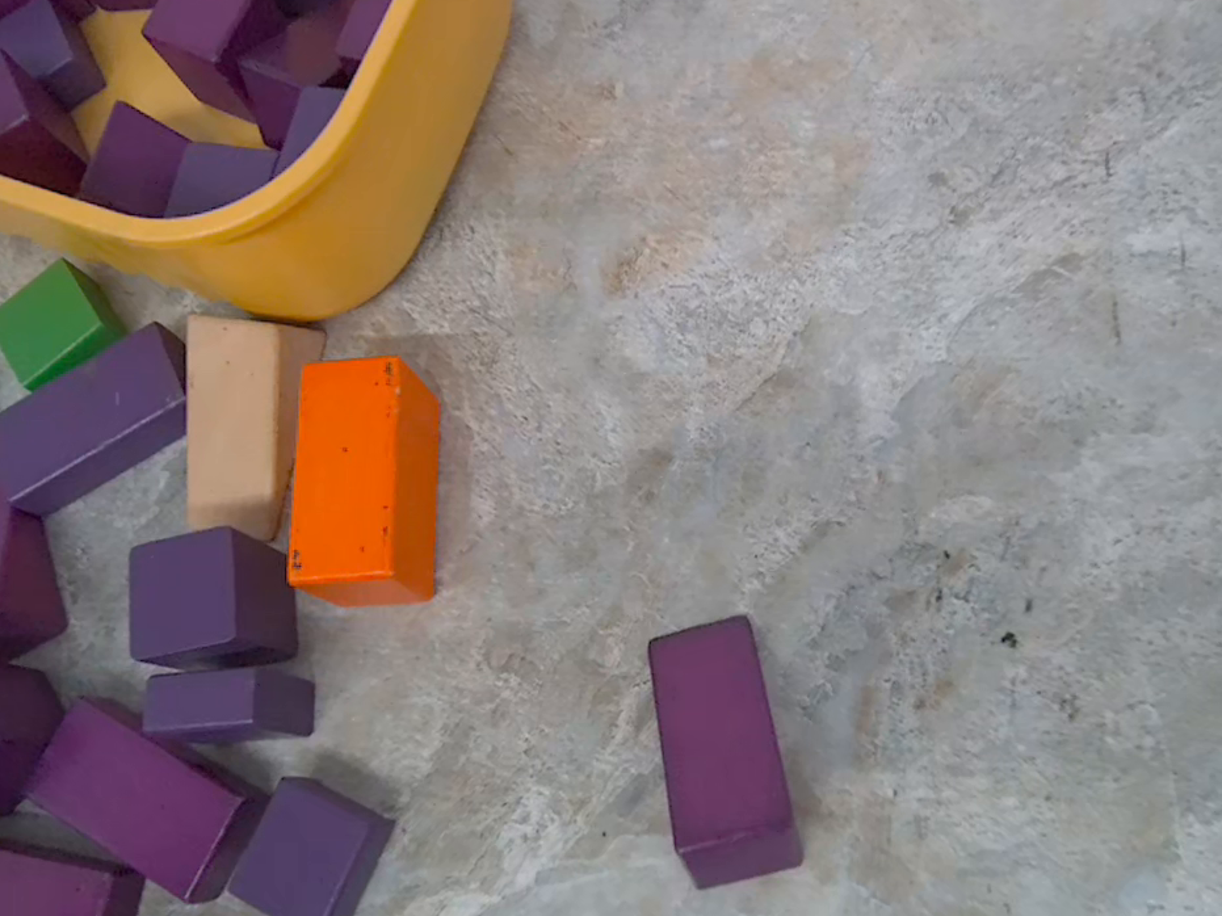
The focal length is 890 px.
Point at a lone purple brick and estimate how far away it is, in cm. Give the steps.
Position in the image: (725, 753)
Endpoints: (663, 765), (777, 739)
Size in pixels = √((777 - 663)² + (765 - 739)²) = 117 px
Physical size ≈ 3.2 cm
Depth = focal length × physical size / size in pixels = 890 × 3.2 / 117 = 24.3 cm
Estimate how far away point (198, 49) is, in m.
0.283
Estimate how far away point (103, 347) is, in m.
0.295
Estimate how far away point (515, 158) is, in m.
0.306
